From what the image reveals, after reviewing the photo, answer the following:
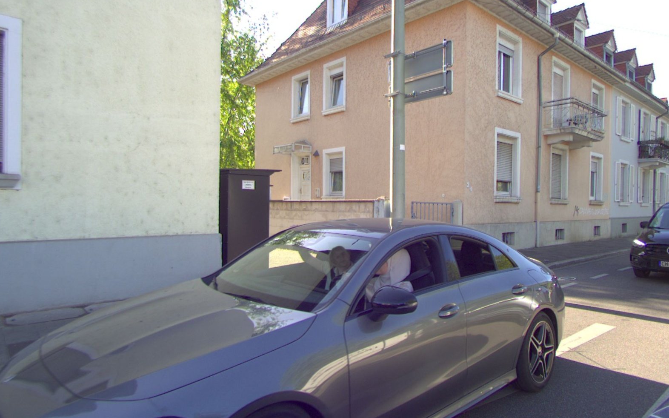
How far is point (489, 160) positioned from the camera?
1303 centimetres

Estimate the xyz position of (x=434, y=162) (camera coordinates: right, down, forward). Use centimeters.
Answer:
(307, -137, 1299)

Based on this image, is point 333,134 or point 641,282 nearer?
point 641,282

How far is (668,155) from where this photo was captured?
23.9m

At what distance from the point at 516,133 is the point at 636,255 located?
5.63 metres

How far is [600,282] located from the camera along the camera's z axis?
873 centimetres

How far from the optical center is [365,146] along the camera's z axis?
596 inches

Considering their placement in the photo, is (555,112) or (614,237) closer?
(555,112)

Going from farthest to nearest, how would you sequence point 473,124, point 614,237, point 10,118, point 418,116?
point 614,237
point 418,116
point 473,124
point 10,118

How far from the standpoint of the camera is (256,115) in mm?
20851

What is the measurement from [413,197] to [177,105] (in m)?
8.63

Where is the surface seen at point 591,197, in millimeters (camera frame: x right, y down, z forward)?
(11201, -486, 18714)

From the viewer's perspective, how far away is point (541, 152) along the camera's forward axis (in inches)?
595

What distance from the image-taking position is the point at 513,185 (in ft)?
47.5

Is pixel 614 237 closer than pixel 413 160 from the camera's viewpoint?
No

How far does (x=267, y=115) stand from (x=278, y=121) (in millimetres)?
1003

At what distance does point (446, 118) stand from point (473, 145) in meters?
1.11

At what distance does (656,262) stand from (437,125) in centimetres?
632

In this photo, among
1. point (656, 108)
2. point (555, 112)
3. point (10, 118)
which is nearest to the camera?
point (10, 118)

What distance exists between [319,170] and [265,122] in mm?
4781

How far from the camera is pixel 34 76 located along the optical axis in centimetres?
543

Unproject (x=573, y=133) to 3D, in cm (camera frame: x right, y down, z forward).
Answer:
(861, -262, 1538)

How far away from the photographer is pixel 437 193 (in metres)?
12.9
